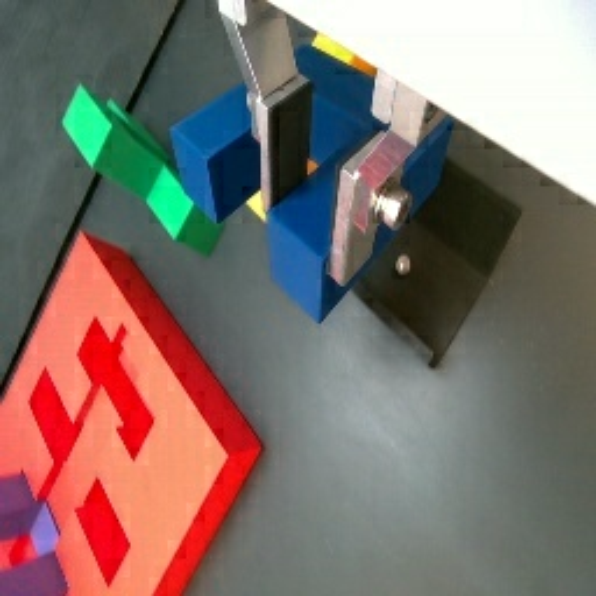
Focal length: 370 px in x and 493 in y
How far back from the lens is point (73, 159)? Roughly 41.8 centimetres.
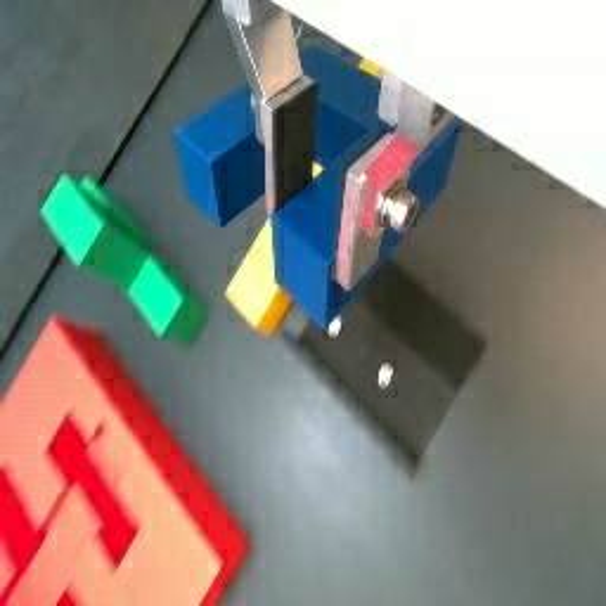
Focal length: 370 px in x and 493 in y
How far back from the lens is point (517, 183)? Roughly 29.9 centimetres.
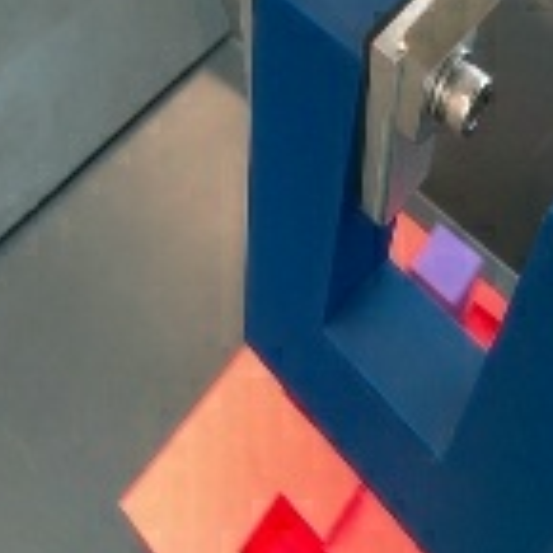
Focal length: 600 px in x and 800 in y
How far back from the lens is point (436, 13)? Roughly 11.0 centimetres.
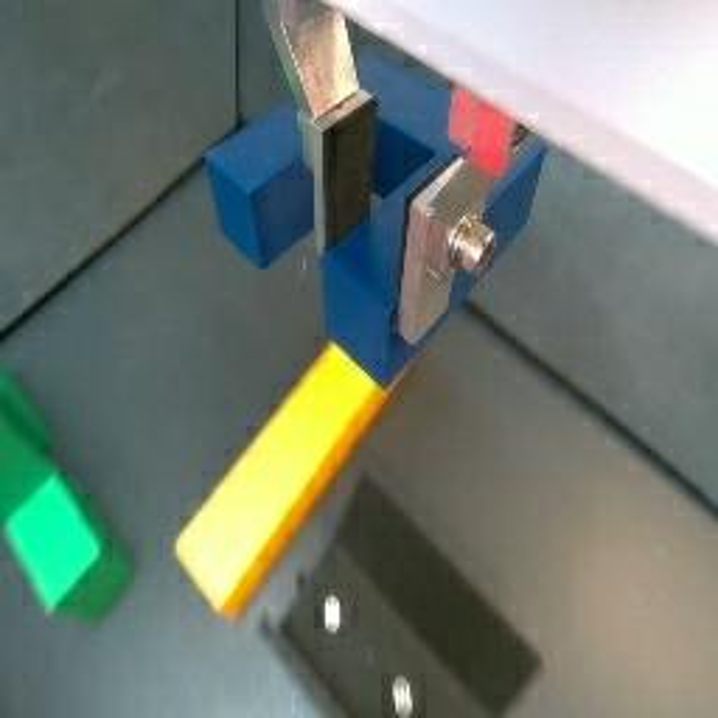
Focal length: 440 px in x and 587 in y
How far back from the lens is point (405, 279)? Roughly 13.4 centimetres.
